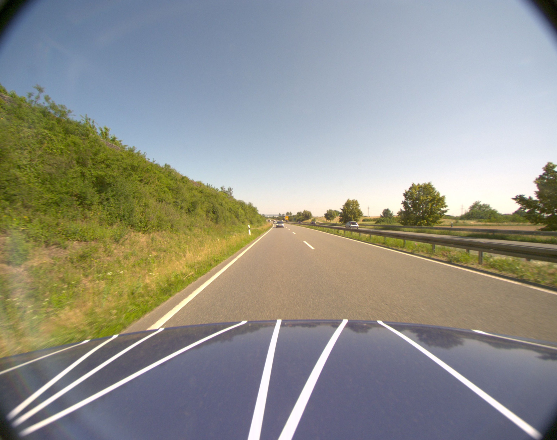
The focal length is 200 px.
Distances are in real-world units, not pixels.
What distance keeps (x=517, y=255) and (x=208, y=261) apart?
9.23 meters

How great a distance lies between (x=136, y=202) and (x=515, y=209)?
1116 inches

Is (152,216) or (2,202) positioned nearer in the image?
(2,202)

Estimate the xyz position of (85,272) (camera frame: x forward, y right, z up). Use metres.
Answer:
(5.59, -5.56, -1.43)

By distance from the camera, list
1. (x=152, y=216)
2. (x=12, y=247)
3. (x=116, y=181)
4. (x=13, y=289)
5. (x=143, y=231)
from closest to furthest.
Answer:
(x=13, y=289)
(x=12, y=247)
(x=116, y=181)
(x=143, y=231)
(x=152, y=216)

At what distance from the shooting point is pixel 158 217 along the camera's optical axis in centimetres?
1118

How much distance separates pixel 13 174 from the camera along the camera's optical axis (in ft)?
18.6

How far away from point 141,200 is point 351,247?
12.3 meters

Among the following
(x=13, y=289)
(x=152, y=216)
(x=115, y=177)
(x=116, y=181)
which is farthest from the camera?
(x=152, y=216)

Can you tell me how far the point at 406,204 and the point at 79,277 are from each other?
115 feet

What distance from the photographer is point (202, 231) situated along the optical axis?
16.4 meters

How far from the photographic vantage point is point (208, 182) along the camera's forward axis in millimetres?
51488

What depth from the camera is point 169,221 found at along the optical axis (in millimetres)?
11803

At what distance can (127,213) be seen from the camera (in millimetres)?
9234

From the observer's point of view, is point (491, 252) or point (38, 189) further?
point (38, 189)

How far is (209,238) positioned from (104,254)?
9304mm

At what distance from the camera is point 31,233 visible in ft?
17.8

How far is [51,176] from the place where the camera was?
260 inches

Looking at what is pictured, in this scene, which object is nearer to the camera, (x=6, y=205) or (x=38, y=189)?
(x=6, y=205)

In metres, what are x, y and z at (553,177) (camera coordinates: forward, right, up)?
(14.68, 20.55, 3.35)

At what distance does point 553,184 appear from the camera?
592 inches

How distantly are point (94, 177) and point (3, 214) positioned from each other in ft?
9.91

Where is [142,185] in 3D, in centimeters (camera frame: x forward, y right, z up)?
(1199, -843, 223)
